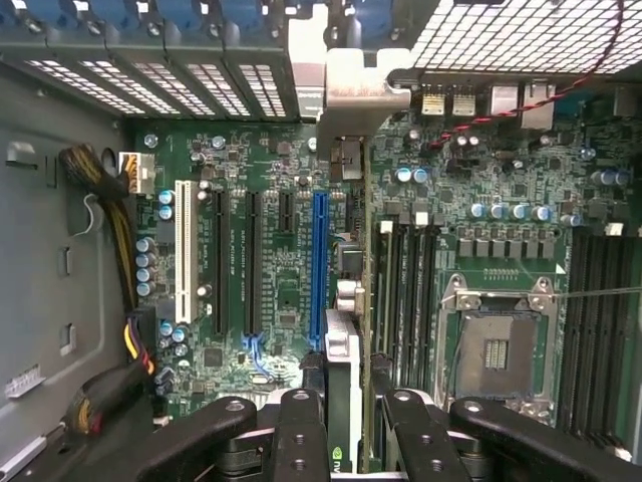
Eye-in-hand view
is the gpu at (343, 376) further away than 200 mm from cam
Return a boolean.
Answer:
false
What depth does the camera see the empty processor socket at (497, 351) at (mm)? Answer in a sentence.
Answer:
I'd estimate 255 mm.
Guess how far the surface at (533, 37) is from the lens. (in mm) Tell me briefly.
Answer:
Roughly 162 mm from the viewpoint.
So how far away from us is the motherboard at (271, 330) in this picture (mm)? Tell me briefly.
Answer:
Looks like 253 mm.
At what distance from the camera does the surface at (563, 273) appear (mm)? Tell me briefly.
Answer:
Around 251 mm.
What distance separates the surface at (117, 159) from the camera (mm)? Tell me briefly.
Answer:
Looks like 238 mm.
how far away is the surface at (539, 156) from the camera in this shot
(in mm) Answer in a sentence.
Answer:
It's 245 mm away.
Is the surface at (511, 211) or the surface at (347, 351) the nearer one? Tell me briefly.
Answer:
the surface at (347, 351)
